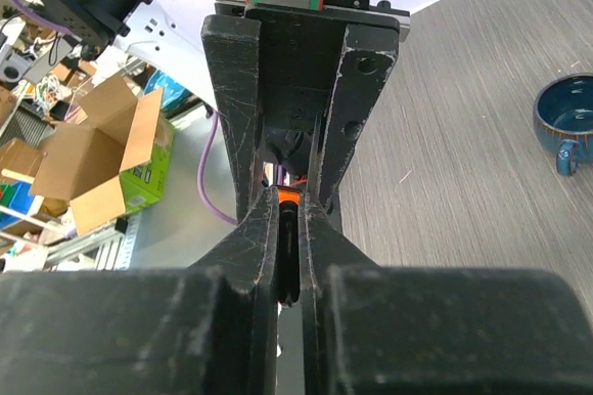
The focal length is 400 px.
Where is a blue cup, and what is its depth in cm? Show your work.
Pixel: (581, 111)
Opposite edges: (578, 74), (578, 166)
Span in pixels = 166 − 74 = 92 px
Actual span ≈ 9.5 cm
Depth = focal length × actual span ÷ span in pixels = 400 × 9.5 ÷ 92 = 41.3 cm
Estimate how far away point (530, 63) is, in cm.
51.5
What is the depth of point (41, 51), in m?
0.768
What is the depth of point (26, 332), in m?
0.031
